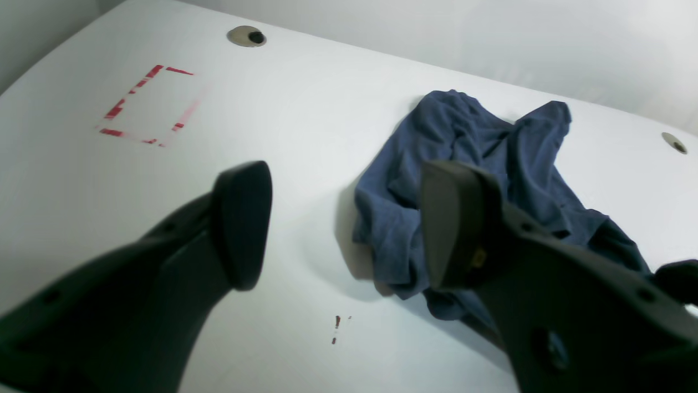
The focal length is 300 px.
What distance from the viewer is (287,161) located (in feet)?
1.194

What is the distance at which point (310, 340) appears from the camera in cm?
24.0

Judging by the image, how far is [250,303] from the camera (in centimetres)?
25.1

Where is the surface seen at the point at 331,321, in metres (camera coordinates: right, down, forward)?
(-0.015, 0.104, 0.252)

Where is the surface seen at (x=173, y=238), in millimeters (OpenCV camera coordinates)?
(-41, 10, 71)

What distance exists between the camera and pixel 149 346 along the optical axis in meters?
0.063

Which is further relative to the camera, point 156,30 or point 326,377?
point 156,30

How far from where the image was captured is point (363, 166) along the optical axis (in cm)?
37.9

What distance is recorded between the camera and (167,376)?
0.223 ft

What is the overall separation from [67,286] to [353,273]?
24.2cm

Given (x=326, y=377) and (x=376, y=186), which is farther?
(x=376, y=186)

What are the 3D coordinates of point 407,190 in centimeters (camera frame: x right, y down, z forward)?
(6.6, -0.7, 33.7)

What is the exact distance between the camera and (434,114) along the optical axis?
425 millimetres

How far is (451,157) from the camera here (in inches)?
15.54

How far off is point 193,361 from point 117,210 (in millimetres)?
166

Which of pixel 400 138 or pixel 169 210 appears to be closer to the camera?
pixel 169 210

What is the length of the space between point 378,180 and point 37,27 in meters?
0.582

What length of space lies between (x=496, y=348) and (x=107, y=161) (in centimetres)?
42.5

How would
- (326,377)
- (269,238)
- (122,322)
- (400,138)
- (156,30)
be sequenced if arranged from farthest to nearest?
(156,30)
(400,138)
(269,238)
(326,377)
(122,322)

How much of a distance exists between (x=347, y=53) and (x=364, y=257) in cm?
44.3

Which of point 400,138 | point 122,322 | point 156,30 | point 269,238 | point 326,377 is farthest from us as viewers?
point 156,30

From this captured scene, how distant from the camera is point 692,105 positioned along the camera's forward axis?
0.599 meters

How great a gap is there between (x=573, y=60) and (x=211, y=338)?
756 mm
